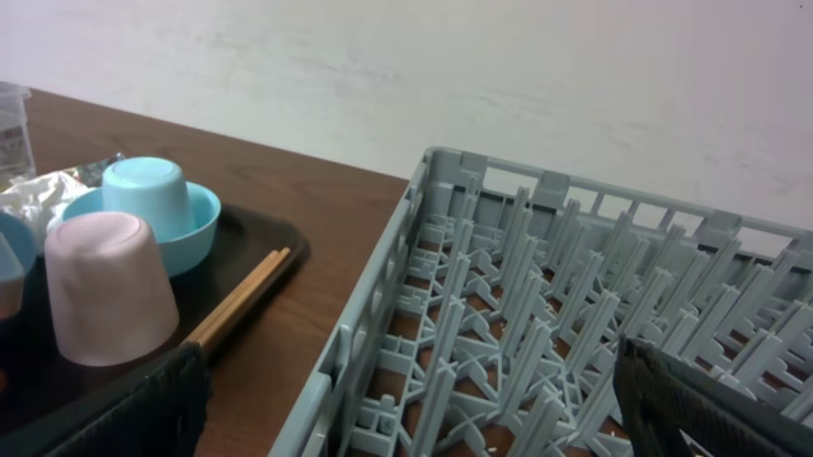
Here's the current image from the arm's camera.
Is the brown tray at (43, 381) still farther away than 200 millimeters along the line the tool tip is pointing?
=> no
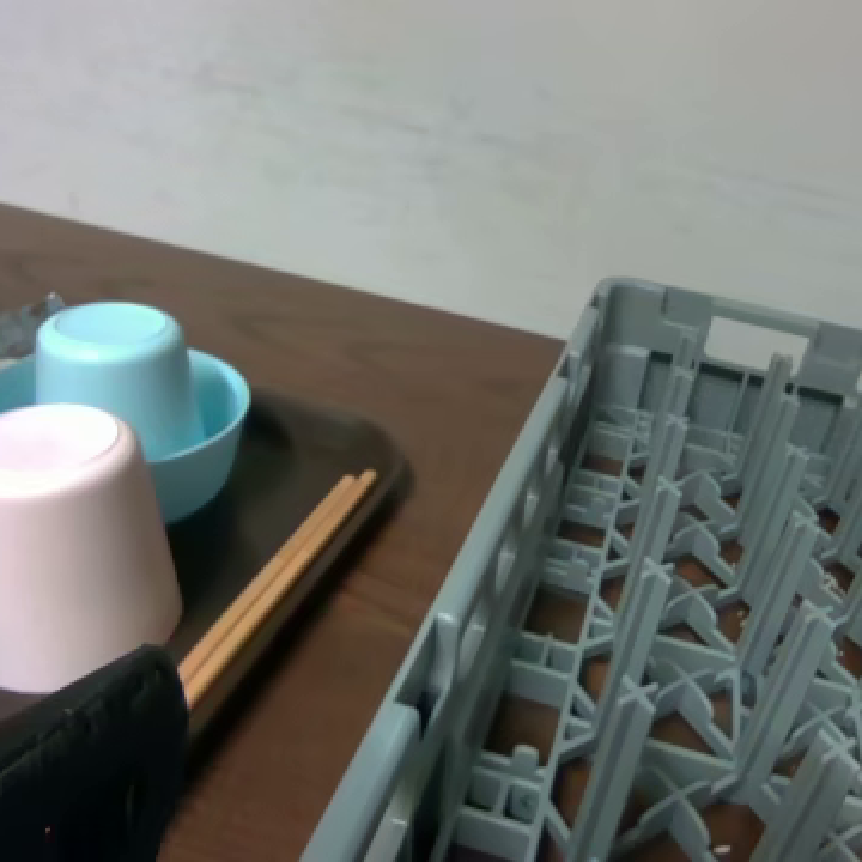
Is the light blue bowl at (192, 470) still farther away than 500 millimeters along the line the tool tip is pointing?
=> no
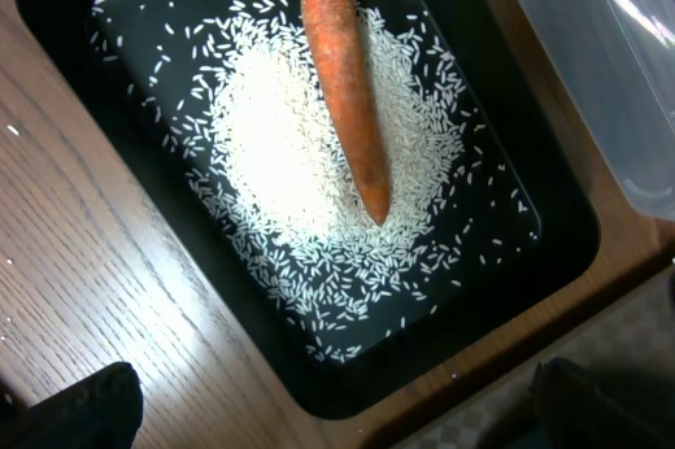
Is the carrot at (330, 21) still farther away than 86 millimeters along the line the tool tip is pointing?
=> yes
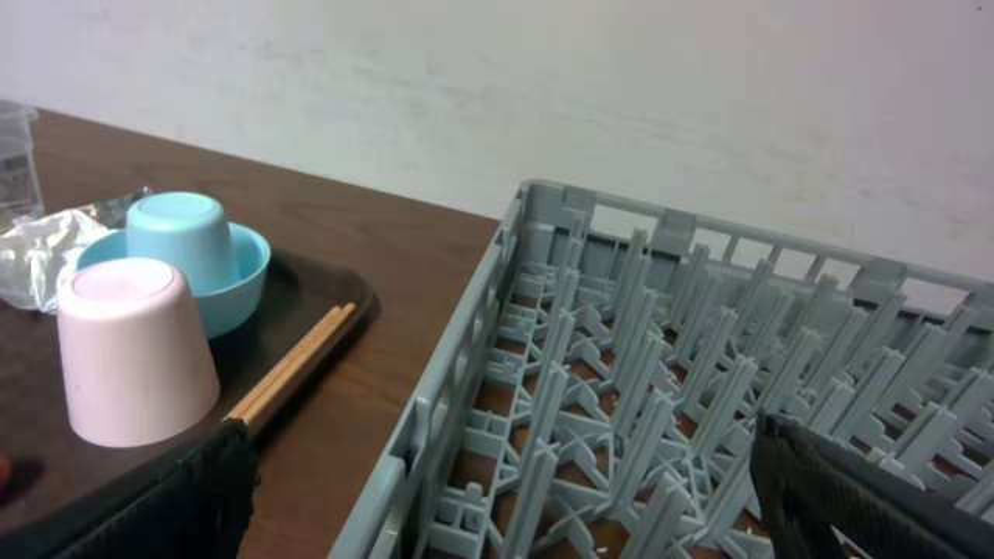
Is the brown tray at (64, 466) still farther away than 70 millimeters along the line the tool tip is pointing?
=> yes
